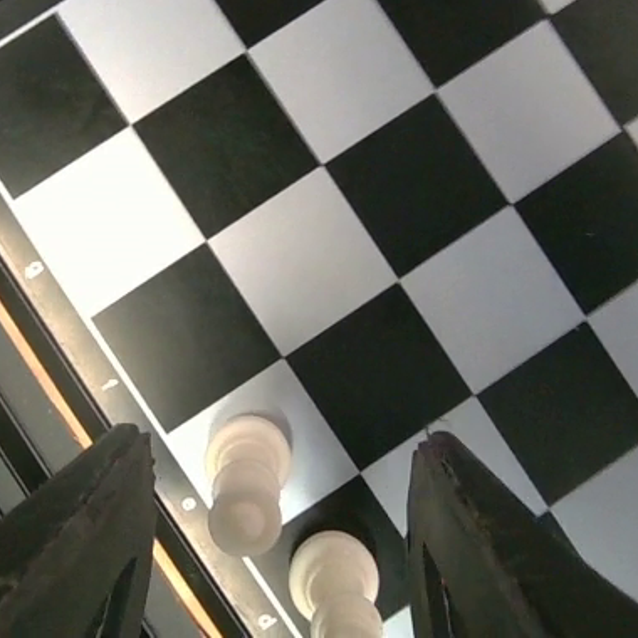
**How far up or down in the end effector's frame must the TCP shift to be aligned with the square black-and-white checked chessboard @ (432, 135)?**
Up 2.7 cm

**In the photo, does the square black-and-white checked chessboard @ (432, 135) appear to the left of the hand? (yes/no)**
No

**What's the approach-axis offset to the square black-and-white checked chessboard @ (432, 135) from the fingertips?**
Approximately 7.6 cm

